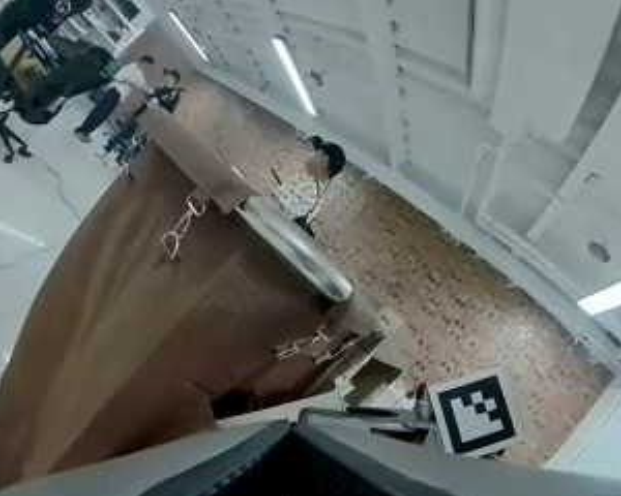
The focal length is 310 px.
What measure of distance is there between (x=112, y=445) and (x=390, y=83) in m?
3.11

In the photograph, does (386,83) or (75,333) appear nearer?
(75,333)

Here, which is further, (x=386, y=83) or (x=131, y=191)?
(x=386, y=83)

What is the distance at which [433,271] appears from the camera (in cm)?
324.5

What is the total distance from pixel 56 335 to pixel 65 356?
0.118ft

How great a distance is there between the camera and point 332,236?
366.1 centimetres

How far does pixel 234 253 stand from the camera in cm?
24.2

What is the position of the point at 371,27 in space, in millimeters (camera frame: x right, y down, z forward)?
(496, -1759, 2191)

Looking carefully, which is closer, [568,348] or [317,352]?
[317,352]

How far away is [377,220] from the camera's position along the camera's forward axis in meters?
3.59

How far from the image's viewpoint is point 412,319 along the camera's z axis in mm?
3169

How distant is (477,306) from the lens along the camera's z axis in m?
3.01

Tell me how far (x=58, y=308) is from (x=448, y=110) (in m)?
2.92

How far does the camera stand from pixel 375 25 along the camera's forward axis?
2179mm

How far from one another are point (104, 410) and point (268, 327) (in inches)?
6.84

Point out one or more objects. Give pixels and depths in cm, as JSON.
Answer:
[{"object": "cart bag", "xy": [154, 335], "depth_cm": 24.3}]

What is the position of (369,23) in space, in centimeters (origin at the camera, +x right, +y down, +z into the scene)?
(47.6, -177.7, 216.3)

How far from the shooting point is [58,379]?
340 mm
